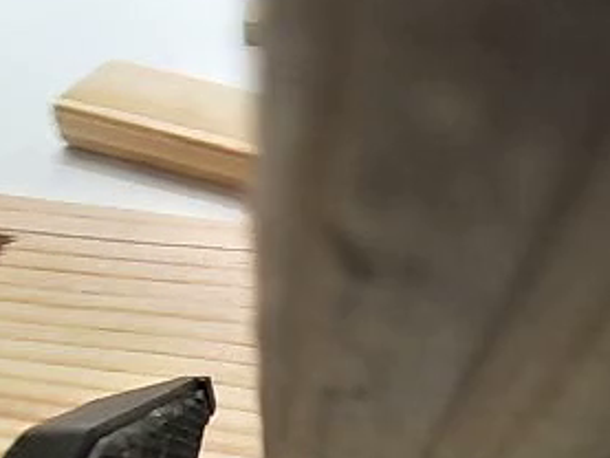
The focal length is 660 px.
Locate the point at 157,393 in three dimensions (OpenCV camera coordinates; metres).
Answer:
(-0.019, 0.022, 0.088)

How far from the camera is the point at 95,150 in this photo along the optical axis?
271 mm

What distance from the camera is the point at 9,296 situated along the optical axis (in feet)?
0.600

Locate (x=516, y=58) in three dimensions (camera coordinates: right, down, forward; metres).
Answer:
(0.012, -0.009, 0.037)

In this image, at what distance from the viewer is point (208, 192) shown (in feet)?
0.835

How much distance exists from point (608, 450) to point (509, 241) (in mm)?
19

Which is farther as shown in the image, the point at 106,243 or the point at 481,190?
the point at 106,243

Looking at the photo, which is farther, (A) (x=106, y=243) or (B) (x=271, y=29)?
(A) (x=106, y=243)

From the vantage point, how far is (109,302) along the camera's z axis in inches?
7.05

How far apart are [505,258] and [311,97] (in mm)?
15

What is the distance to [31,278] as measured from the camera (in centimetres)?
18.7

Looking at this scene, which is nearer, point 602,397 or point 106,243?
point 602,397

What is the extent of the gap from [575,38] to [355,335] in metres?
0.024

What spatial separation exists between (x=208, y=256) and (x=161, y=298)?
1.8 centimetres

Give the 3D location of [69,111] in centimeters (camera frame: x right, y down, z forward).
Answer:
(-8.5, -4.1, 26.8)

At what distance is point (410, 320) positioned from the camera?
0.148 feet

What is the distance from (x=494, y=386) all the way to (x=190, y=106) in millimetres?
235

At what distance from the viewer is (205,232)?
0.649 ft

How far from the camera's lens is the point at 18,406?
0.512ft

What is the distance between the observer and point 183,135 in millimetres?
255
